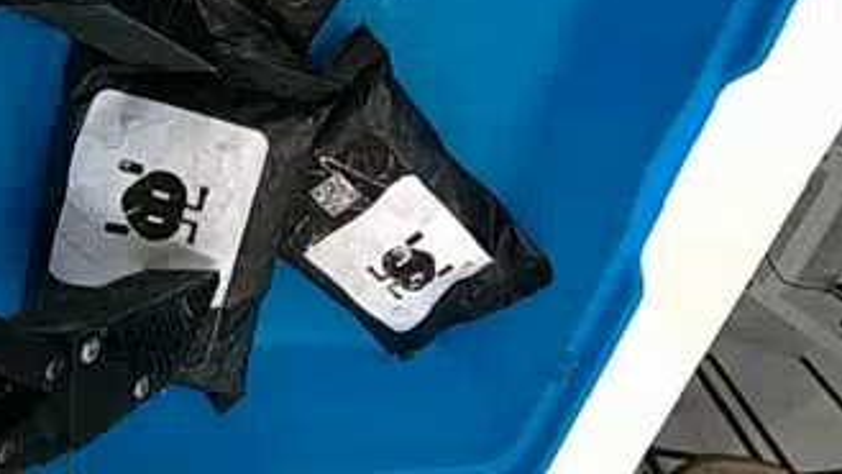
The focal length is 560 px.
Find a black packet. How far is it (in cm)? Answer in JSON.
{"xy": [405, 239], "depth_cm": 21.6}
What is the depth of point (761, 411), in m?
2.022
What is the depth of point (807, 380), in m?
2.047
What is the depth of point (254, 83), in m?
0.167
